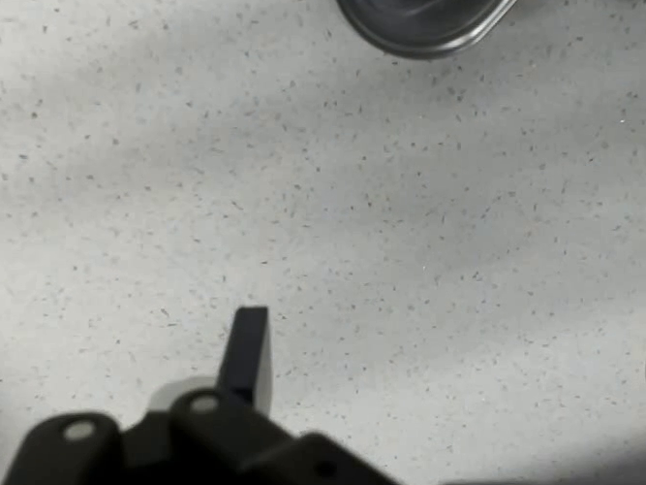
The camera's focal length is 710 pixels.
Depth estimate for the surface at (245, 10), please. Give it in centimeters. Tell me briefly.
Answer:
Looking through the camera, the surface at (245, 10) is about 28.2 centimeters away.
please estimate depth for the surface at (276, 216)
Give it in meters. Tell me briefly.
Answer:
The surface at (276, 216) lies at roughly 0.334 meters from the camera.
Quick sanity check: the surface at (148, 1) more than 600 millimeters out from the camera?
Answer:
Nope.
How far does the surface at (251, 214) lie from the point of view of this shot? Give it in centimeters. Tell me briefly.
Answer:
Relative to the camera, the surface at (251, 214) sits at a depth of 33.2 centimeters.
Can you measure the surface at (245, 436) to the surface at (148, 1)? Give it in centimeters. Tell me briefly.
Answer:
The Euclidean distance from the surface at (245, 436) to the surface at (148, 1) measures 21.8 centimeters.
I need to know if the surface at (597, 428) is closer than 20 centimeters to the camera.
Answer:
Nope.
